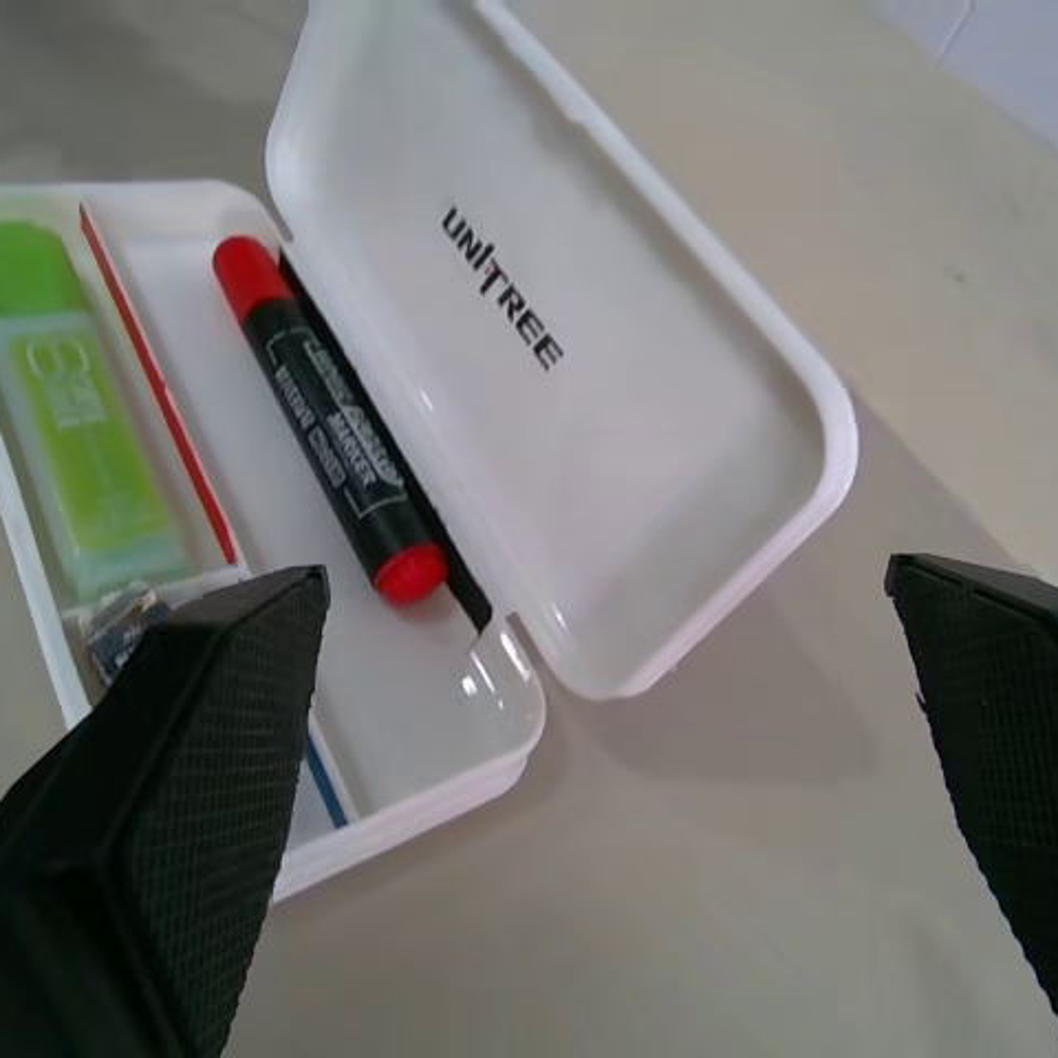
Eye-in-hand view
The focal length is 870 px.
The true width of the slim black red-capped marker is 2 cm.
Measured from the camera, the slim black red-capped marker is 20 cm away.
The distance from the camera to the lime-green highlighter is 18 cm.
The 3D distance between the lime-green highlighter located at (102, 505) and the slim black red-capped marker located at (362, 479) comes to 5 cm.
